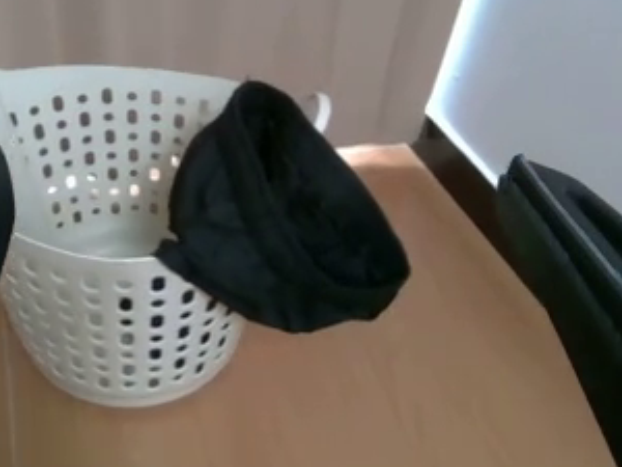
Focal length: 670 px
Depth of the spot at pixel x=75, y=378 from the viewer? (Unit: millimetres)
804 mm
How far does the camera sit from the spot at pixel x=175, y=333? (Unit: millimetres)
729 mm
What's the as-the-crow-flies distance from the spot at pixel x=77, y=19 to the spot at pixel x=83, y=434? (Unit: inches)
23.2 in
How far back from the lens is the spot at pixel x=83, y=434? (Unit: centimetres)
81.2 cm
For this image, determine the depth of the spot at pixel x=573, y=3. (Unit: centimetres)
102.5 cm
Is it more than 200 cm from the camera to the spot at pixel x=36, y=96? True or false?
false
